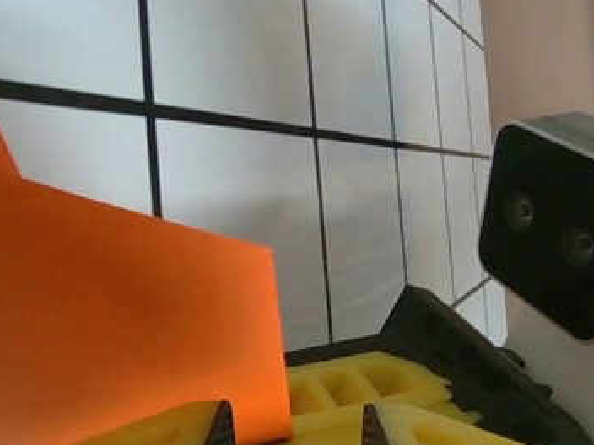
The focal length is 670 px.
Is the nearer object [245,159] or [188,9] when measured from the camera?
[188,9]

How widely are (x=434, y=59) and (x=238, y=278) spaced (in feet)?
1.190

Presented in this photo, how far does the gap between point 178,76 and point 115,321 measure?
91 millimetres

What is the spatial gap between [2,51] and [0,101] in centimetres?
1.0

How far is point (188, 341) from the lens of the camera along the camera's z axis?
0.357 feet

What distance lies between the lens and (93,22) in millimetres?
149

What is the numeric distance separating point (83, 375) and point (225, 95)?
111 millimetres

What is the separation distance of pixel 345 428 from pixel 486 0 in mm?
629

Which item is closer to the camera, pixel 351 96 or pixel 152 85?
pixel 152 85

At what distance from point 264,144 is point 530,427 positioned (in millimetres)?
117

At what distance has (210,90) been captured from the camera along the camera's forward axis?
0.190 metres

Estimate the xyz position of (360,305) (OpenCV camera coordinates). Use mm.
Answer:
(27, 35, 288)

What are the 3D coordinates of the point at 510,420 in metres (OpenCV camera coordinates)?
(0.047, 0.043, 0.148)

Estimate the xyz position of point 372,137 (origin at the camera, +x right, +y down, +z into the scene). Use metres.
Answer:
(0.035, -0.040, 0.314)

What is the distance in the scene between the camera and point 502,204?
0.529 feet

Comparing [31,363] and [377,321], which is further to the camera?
[377,321]

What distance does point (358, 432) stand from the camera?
0.449 ft

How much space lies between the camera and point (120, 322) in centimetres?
10.4

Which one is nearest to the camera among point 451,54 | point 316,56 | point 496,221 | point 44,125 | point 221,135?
point 44,125

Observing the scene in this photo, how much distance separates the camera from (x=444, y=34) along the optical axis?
46.5 centimetres

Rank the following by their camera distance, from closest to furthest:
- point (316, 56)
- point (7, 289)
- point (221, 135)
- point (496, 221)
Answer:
point (7, 289) < point (496, 221) < point (221, 135) < point (316, 56)

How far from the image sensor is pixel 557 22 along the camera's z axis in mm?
652

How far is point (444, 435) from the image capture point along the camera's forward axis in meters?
0.081
